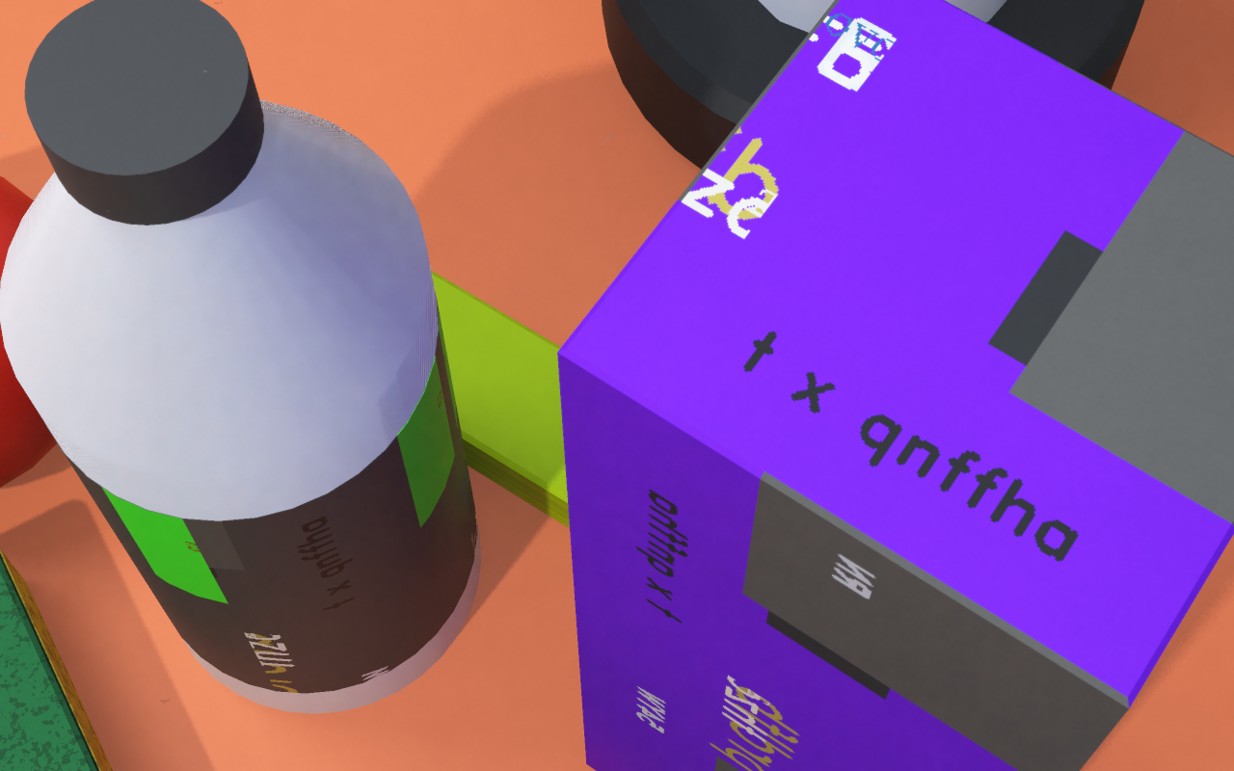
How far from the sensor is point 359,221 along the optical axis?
0.304m

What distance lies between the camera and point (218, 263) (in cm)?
28.3

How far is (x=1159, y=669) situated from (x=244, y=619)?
19.3 centimetres

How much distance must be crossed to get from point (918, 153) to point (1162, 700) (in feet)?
0.682

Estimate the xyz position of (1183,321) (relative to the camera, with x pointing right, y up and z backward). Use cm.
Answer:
(6.9, 0.8, -24.0)

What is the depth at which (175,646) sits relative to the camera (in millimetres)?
425

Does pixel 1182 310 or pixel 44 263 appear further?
pixel 44 263

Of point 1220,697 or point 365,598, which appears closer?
point 365,598

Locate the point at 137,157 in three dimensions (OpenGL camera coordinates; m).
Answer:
(-0.063, 0.030, -0.262)

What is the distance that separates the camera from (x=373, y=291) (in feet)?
1.000

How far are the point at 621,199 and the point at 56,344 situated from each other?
19.7 cm

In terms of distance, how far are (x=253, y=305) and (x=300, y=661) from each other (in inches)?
4.62

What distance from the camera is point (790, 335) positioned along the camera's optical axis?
24.0cm

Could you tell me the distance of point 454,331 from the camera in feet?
1.438

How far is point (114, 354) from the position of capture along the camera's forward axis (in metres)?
0.292

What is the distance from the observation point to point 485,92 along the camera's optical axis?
1.593 feet

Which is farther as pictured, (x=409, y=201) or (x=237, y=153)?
(x=409, y=201)
